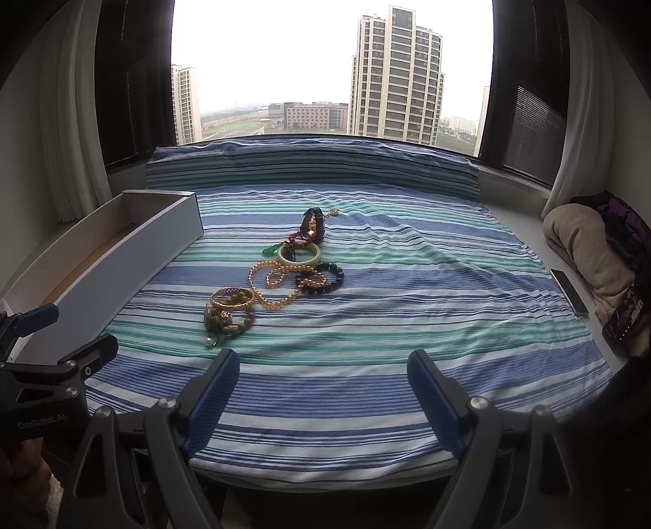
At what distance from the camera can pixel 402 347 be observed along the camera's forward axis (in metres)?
0.31

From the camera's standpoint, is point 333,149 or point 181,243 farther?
point 333,149

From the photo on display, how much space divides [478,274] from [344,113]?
2.406ft

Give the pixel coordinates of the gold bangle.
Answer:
(232, 299)

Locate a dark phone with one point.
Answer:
[570, 293]

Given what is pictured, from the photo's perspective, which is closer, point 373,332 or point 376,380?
point 376,380

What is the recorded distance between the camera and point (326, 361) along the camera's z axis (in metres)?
0.30

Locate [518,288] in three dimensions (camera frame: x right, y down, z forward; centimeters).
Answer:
(41.3, 1.6, 40.3)

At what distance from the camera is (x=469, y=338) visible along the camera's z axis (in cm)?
31.7

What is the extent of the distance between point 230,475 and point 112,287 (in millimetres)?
336

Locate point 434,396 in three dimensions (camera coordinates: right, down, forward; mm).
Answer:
(43, 44, 81)

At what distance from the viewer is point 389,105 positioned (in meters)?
0.74

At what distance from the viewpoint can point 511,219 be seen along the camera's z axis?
2.245ft

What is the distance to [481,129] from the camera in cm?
74.6

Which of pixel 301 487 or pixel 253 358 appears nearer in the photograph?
pixel 301 487

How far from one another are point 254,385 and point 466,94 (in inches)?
46.07

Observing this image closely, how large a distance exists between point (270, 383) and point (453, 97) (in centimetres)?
111.4

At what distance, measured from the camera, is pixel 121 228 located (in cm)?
53.4

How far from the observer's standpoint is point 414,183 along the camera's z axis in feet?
2.45
